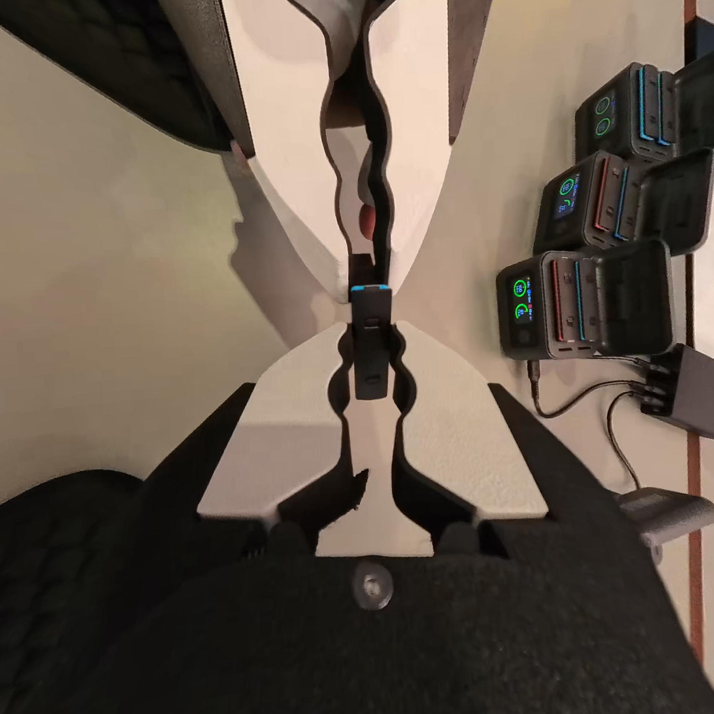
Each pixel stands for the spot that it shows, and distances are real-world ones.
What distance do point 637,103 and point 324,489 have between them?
0.367 metres

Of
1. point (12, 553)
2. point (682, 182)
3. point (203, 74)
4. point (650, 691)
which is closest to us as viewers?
point (650, 691)

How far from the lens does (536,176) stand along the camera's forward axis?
0.931ft

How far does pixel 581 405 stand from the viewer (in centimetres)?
29.4

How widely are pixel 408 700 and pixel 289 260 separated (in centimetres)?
22.2

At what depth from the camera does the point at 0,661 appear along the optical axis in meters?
0.172

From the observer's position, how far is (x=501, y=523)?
6.1 cm

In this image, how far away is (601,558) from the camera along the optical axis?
55mm

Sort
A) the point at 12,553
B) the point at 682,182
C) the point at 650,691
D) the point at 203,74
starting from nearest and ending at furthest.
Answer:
the point at 650,691
the point at 203,74
the point at 12,553
the point at 682,182

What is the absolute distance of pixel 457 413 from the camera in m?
0.084

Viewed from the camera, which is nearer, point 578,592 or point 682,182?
point 578,592

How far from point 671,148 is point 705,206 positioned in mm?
89

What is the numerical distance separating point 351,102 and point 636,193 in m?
0.239

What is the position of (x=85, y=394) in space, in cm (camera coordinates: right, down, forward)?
(-15.2, 2.0, 19.9)

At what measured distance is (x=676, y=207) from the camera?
231mm

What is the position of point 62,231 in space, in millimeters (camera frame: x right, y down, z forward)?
(-165, -71, 197)

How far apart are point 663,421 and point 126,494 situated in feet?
1.448

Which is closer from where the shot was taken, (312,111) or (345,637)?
(345,637)

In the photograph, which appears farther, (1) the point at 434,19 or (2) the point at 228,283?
(2) the point at 228,283

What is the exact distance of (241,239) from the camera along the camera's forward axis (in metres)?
0.221

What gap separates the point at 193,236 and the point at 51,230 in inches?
2.81

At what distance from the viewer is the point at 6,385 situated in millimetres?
190

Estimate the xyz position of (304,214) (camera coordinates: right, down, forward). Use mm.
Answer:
(-17, -46, 109)
